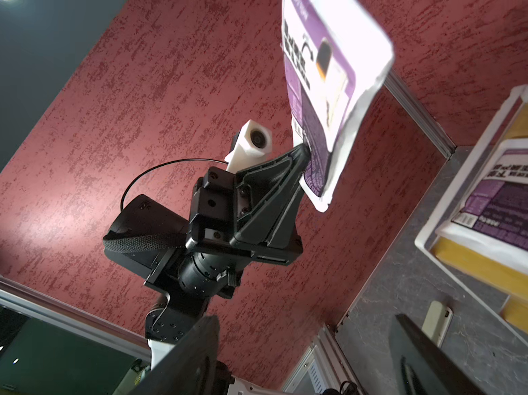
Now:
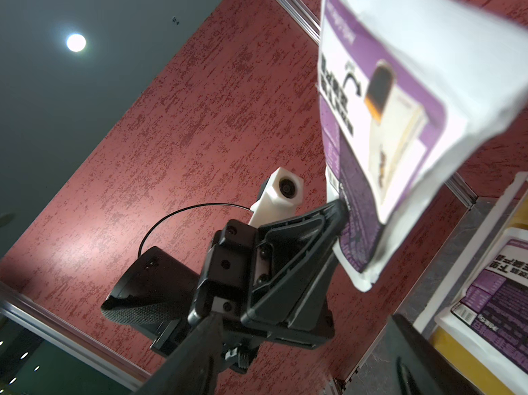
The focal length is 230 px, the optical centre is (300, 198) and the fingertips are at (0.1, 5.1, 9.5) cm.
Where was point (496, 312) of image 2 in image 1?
[497, 211]
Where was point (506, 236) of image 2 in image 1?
[502, 149]
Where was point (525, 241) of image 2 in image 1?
[520, 148]
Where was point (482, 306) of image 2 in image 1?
[483, 209]
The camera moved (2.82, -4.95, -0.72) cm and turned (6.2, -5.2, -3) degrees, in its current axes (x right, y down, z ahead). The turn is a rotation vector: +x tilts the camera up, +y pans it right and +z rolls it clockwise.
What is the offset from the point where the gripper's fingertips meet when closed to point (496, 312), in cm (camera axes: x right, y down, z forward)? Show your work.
Same point in image 1: (497, 211)
Lens distortion: small, but non-square pixels can throw off triangulation
Depth by eye ≈ 19.7 cm
Right of the camera ≈ 16.9 cm
Down from the camera ≈ 9.2 cm
Offset = (right, down, depth) - fingertips = (16.9, 9.2, 19.7) - (0.1, 5.1, 9.5) = (16.8, 4.1, 10.2) cm
Would the fingertips close on that exact spot? no
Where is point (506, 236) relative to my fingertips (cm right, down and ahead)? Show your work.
Same point in image 1: (502, 149)
Lens distortion: small, but non-square pixels can throw off triangulation
Depth by eye ≈ 24.0 cm
Right of the camera ≈ 21.7 cm
Down from the camera ≈ 3.8 cm
Offset = (right, down, depth) - fingertips = (21.7, 3.8, 24.0) - (0.1, 5.1, 9.5) = (21.6, -1.3, 14.5) cm
Would the fingertips close on that exact spot? no
